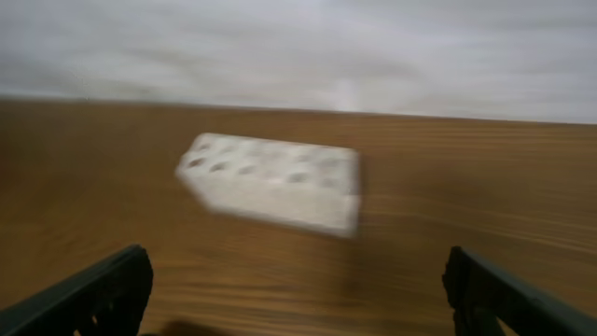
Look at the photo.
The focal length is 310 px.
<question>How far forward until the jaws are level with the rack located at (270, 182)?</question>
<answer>177 millimeters</answer>
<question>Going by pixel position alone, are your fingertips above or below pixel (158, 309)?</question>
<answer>above</answer>
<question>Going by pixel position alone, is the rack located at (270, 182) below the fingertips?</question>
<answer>no</answer>
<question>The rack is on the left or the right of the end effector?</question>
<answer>left</answer>
